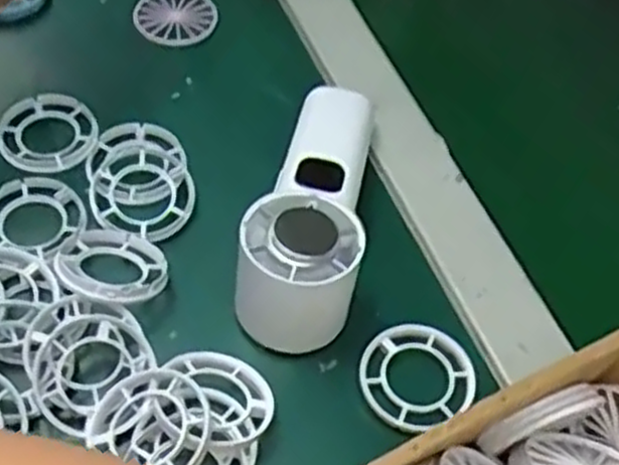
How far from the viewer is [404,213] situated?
42.1 cm

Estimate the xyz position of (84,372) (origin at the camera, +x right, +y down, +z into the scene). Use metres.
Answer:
(-0.098, 0.061, 0.345)

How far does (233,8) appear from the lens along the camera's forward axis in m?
0.515

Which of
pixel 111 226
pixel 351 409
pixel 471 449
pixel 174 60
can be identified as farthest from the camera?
pixel 174 60

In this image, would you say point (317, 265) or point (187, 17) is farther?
point (187, 17)

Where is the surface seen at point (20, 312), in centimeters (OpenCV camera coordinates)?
(-12.8, 3.6, 35.1)

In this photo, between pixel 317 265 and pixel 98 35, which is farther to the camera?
pixel 98 35

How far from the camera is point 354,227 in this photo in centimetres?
35.3

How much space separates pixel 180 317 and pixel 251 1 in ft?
0.782

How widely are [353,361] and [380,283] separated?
52mm

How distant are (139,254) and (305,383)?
0.105 meters

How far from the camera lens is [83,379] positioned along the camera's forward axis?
345 millimetres

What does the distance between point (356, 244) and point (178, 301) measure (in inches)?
3.82

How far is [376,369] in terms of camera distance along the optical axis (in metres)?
0.366

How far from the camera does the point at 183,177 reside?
41.7cm

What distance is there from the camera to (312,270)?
338 mm

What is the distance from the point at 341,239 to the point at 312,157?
0.213 feet

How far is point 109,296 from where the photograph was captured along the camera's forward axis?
0.352 meters

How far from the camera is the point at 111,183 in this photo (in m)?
0.410

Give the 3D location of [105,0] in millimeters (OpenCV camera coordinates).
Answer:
(-129, -146, 503)

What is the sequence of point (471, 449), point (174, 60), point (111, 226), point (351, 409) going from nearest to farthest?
point (471, 449)
point (351, 409)
point (111, 226)
point (174, 60)

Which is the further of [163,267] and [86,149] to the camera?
[86,149]

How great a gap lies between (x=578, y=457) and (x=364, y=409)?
0.299 feet
